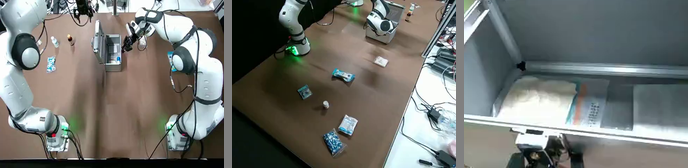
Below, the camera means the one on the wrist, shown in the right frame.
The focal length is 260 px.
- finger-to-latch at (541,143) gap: 1 in
